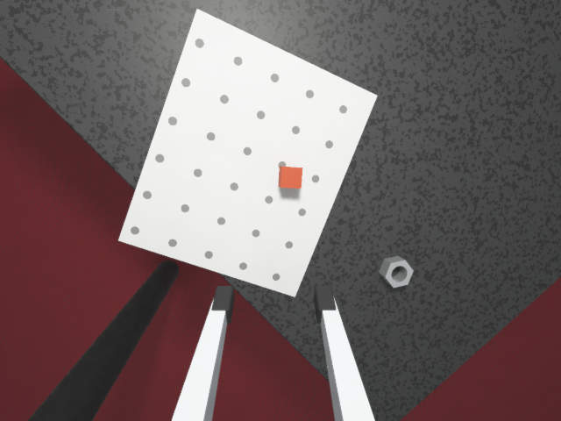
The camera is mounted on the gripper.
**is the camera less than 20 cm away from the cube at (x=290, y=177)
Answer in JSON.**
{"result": false}

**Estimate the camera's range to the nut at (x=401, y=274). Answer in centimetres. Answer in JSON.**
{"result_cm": 43.2}

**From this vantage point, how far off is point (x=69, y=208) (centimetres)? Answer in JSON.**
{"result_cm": 113.2}

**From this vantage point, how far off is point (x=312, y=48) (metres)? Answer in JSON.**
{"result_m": 0.375}

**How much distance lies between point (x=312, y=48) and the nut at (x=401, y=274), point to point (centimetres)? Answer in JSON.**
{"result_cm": 34.2}

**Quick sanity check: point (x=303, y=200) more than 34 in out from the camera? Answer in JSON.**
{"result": false}

